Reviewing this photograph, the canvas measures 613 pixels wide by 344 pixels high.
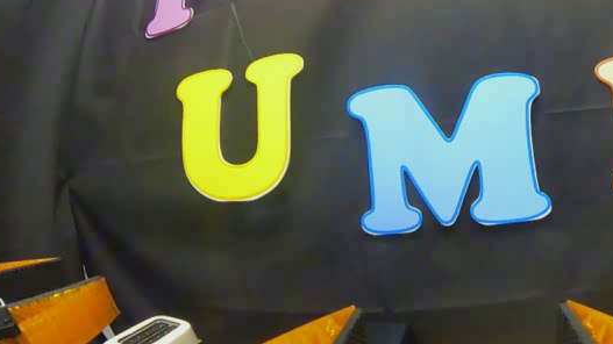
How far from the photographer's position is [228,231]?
0.829 metres

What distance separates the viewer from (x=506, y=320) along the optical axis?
0.587m

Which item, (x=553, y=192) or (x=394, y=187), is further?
(x=394, y=187)

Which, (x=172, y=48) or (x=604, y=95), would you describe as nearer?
(x=604, y=95)

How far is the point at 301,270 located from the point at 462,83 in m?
0.536

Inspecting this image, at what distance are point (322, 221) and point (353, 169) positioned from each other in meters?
0.136

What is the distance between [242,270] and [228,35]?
1.997 feet

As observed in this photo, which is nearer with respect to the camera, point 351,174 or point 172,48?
point 351,174

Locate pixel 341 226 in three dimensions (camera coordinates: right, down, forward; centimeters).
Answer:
(6.6, 12.0, 72.8)

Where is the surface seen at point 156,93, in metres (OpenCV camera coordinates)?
(-0.384, -0.200, 0.845)

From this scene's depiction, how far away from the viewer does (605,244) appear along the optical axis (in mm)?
492

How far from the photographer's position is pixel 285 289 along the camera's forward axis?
2.602ft

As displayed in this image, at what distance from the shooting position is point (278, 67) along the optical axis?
782mm

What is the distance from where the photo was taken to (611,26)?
0.472 m

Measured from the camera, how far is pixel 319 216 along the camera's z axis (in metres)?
0.748

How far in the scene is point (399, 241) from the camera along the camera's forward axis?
0.675 m

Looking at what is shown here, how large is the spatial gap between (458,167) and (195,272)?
0.639 metres

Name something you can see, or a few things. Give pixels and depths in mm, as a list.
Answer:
- black cloth wall [451,277]: 631 mm
